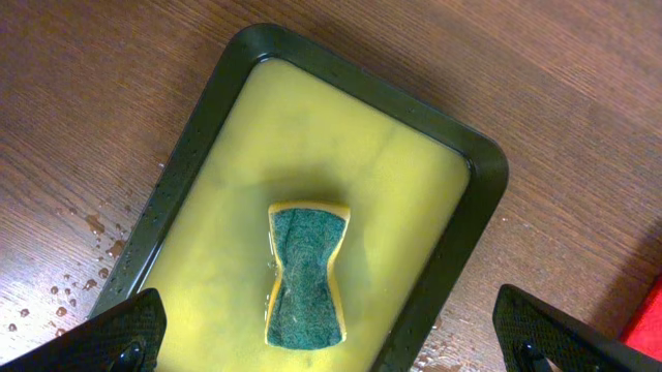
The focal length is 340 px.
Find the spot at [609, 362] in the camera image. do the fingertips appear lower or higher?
higher
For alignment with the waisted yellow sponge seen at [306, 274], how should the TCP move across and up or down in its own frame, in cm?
left 1.5cm, down 7.1cm
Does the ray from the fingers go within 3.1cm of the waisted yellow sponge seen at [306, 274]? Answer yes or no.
no
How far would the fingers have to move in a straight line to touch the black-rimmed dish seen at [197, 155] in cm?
16.4cm
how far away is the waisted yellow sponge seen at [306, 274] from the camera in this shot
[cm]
21.2cm
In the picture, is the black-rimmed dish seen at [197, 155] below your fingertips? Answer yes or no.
no
